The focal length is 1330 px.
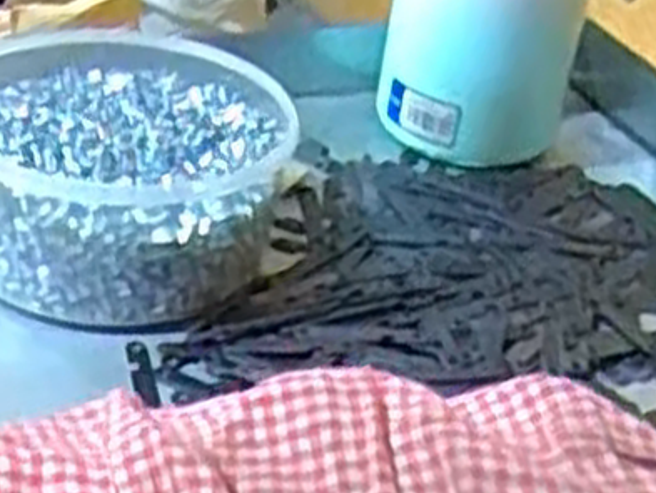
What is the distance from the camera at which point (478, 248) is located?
615mm

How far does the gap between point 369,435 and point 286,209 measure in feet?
1.125

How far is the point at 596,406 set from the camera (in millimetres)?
313

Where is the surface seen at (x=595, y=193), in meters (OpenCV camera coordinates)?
(0.127, -0.027, 0.675)

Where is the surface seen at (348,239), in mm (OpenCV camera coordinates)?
(8, -3, 612)

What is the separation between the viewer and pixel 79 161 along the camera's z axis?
0.533 m

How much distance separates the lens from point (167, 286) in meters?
0.527

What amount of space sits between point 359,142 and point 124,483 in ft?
1.409

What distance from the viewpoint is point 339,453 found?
0.291 meters

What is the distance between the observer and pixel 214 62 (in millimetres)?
615

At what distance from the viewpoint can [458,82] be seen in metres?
0.667

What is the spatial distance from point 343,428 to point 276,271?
291mm

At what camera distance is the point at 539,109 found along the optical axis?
686 mm

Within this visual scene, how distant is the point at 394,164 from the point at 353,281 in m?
0.123

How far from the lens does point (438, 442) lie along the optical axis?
0.293m

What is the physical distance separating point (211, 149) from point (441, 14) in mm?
159

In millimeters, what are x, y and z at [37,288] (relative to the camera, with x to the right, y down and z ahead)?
(-114, 17, 518)

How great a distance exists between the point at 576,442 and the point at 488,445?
25mm
